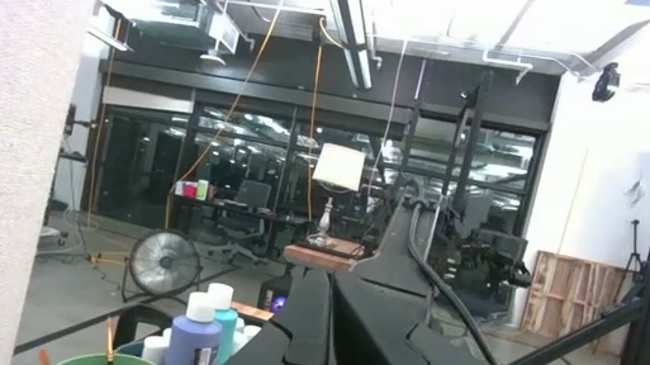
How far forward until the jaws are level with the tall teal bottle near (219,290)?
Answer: 304 mm.
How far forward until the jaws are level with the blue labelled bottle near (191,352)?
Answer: 230 mm.
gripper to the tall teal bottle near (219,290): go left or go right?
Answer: Left.
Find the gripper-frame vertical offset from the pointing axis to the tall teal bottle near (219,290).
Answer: 177 mm down.
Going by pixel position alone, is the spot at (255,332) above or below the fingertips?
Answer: Below.
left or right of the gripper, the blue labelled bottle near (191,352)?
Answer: Left.
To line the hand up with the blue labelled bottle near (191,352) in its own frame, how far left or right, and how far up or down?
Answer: 116 mm to the left; 202 mm down.
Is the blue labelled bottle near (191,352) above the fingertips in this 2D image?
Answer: No.
